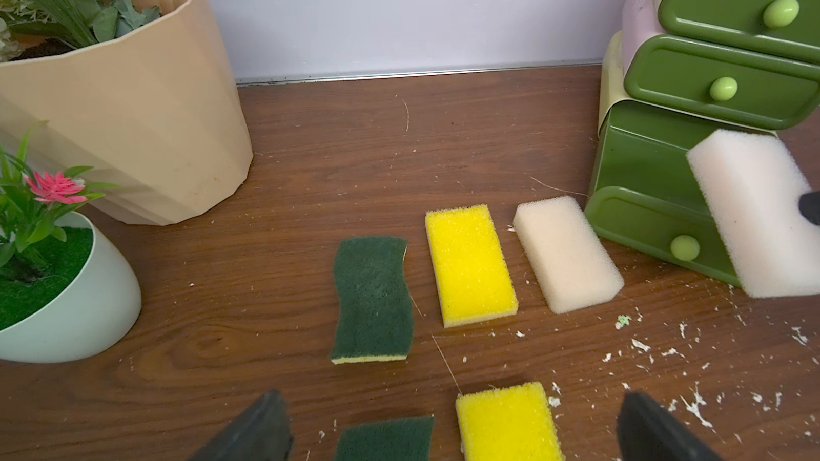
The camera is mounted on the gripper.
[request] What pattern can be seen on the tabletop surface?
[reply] The tabletop has a brown wood-grain pattern.
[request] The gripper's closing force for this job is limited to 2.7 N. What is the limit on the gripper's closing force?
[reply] The closing force is limited to 2.7 N.
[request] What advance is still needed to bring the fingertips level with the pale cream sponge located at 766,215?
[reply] 14.4 cm
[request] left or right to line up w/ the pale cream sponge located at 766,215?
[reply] right
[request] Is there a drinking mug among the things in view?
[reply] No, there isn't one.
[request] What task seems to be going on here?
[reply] Picking up and arranging sponges
